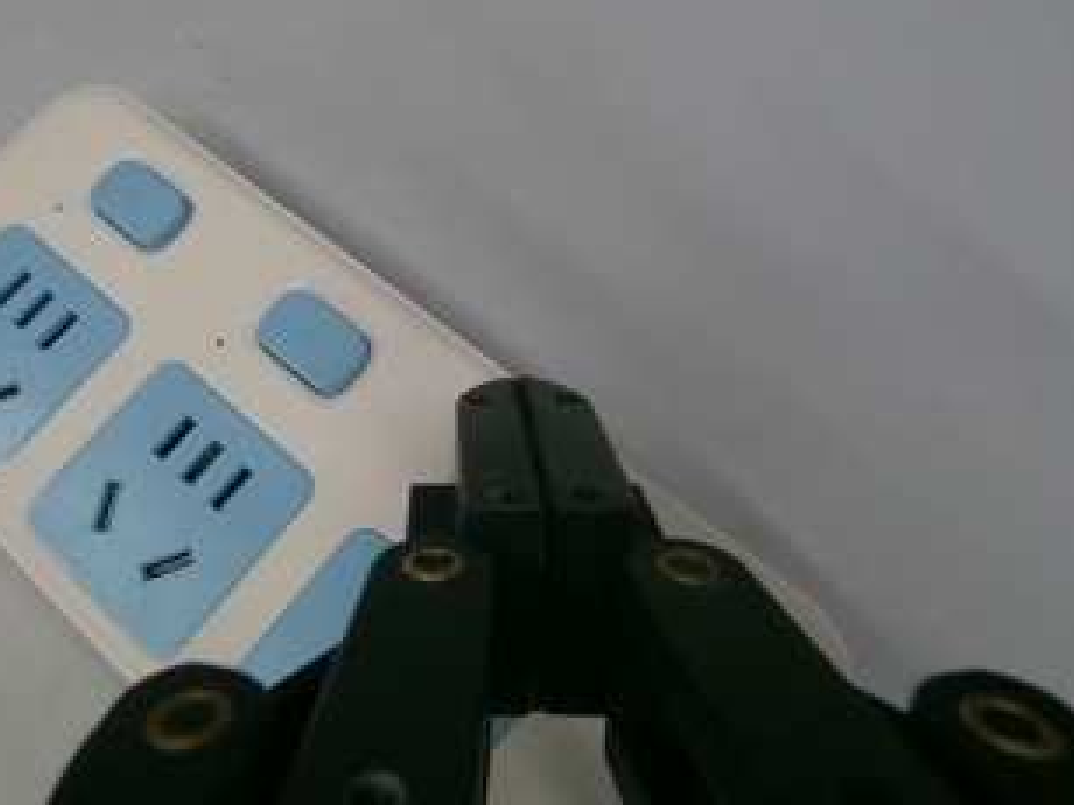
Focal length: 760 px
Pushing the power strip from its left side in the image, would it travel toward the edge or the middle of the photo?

The middle.

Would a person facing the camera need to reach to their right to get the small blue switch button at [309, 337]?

Yes.

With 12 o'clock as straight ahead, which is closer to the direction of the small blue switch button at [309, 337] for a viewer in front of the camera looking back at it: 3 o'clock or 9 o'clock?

3 o'clock.

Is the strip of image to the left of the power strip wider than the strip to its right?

No.

